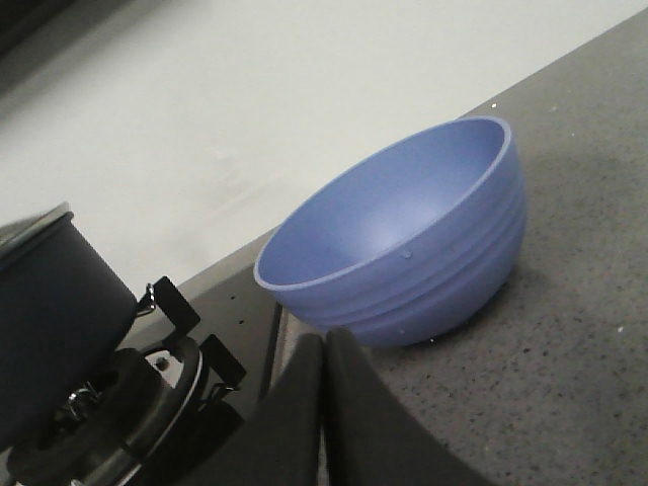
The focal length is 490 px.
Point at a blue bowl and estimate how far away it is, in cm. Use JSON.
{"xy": [395, 253], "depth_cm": 19.1}
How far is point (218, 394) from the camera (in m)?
0.323
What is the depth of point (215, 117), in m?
0.571
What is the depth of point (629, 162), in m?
0.291
